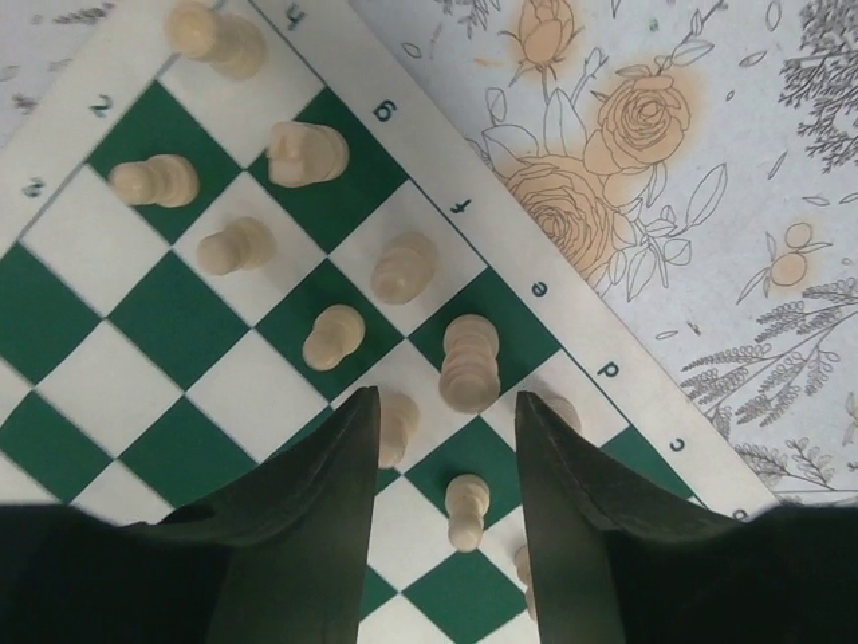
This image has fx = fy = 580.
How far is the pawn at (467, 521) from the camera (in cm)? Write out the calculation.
Physical span ≈ 2.7 cm
Opposite edges: (467, 474), (467, 552)
Apparent span = 552 - 474 = 78 px
Depth = focal length * physical span / apparent span = 580 * 2.7 / 78 = 20.1 cm
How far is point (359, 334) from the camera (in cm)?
19.1
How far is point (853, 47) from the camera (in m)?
0.164
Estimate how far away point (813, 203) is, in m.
0.176
